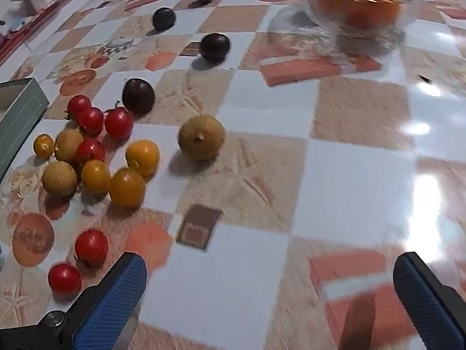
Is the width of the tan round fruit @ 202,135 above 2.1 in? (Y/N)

N

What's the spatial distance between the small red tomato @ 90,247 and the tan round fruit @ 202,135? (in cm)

Just about 9 cm.

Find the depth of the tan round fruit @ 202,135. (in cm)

I'd estimate 16 cm.

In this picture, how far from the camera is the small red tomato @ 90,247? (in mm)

Approximately 133 mm.

